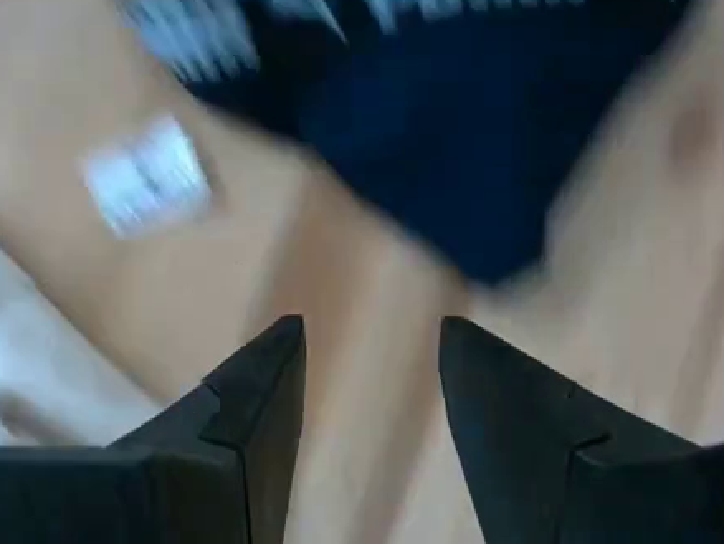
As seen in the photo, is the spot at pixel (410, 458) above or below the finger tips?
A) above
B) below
B)
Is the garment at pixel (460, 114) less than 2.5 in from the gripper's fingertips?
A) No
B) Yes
A)
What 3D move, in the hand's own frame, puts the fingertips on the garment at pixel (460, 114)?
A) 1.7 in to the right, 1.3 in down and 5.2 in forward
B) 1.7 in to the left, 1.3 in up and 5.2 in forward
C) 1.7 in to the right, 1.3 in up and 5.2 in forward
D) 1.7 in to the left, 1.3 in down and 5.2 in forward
C)
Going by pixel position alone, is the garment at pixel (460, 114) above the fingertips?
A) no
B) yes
B)
